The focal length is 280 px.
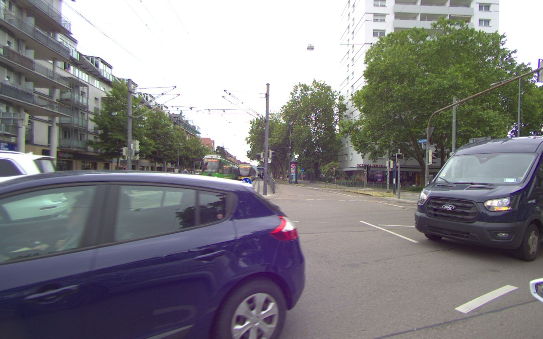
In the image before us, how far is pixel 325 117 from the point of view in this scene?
56984mm

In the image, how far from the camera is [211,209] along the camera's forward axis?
248 centimetres

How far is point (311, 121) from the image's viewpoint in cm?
5969

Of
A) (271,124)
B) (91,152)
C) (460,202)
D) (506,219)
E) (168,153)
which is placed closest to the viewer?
(506,219)

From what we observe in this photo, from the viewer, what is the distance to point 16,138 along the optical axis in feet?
77.8

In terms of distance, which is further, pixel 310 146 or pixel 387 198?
pixel 310 146

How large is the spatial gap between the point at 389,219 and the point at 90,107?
44191mm

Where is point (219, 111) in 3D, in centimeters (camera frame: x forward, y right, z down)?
(2099, -412, -435)

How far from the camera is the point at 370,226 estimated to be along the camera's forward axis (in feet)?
26.4

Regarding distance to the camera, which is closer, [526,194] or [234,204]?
[234,204]

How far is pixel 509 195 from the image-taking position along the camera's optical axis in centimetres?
507

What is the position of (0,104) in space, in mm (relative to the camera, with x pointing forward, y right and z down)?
(22005, -21535, -5117)

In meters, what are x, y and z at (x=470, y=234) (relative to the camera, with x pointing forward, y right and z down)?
(5.20, 3.67, 1.12)

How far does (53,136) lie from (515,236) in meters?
34.9

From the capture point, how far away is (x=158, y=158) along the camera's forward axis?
53655 mm

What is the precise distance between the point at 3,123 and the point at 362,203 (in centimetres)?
2724

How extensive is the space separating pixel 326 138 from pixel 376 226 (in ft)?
171

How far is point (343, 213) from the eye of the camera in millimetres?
10684

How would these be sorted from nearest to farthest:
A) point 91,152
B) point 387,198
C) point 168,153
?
point 387,198
point 91,152
point 168,153

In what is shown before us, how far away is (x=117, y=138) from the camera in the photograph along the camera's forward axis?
3519 cm

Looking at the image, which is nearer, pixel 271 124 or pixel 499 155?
pixel 499 155

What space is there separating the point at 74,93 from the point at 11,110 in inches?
475

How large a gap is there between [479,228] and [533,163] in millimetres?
1775
